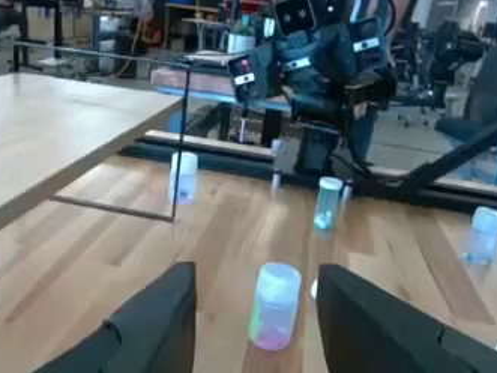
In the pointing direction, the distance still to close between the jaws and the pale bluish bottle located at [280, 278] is 223 millimeters.
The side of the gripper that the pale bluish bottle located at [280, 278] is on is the right.
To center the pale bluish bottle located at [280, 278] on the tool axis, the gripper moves 33 millimeters to the right and 121 millimeters down.
